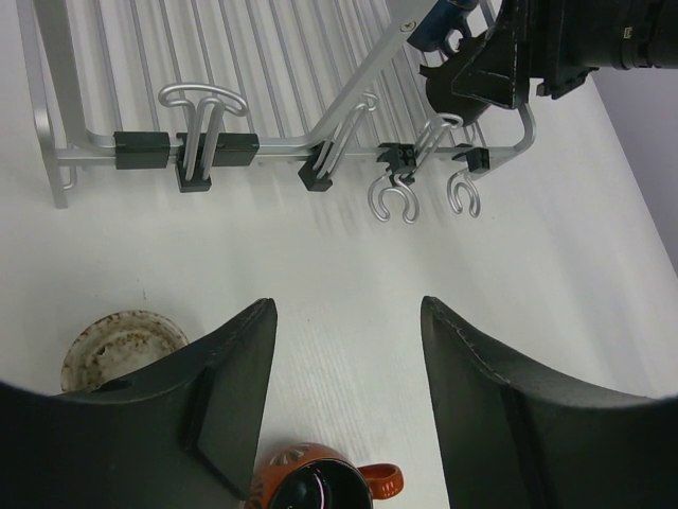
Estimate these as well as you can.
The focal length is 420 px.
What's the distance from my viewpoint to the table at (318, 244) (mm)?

374 millimetres.

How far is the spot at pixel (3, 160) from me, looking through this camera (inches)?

11.0 inches.

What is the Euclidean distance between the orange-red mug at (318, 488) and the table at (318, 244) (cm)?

19.3 centimetres.

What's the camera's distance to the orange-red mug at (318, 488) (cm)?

29.1 centimetres.

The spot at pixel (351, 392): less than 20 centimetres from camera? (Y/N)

N.

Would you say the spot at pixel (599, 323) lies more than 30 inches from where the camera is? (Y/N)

N.

